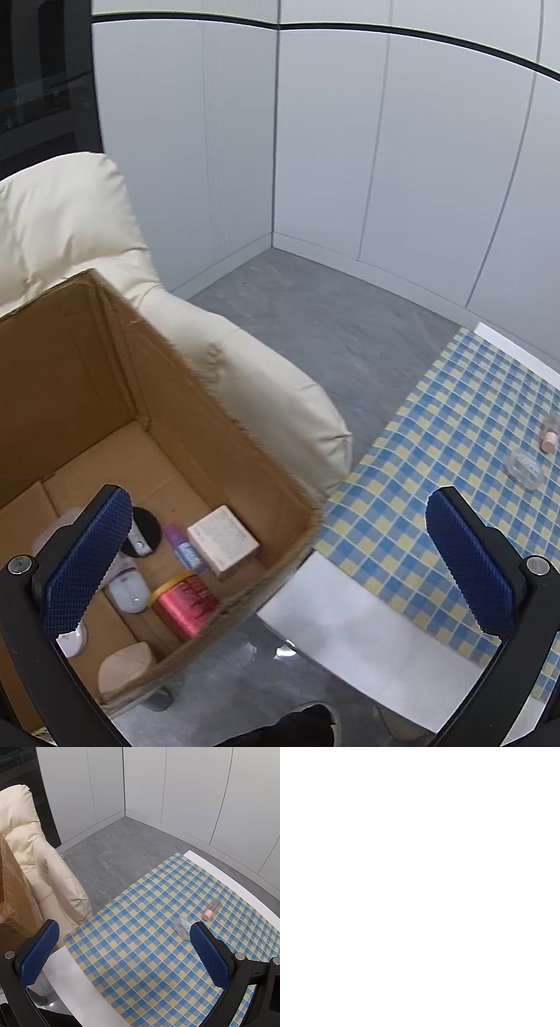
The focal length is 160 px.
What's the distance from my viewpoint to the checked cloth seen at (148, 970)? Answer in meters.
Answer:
0.279
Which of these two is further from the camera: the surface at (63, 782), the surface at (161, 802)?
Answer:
surface at (161, 802)
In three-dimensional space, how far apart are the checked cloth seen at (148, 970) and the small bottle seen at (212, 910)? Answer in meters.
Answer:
0.196
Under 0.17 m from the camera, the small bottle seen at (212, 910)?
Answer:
no
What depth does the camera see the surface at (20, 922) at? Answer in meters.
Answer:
0.174
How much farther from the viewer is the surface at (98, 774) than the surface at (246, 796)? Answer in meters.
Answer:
0.273
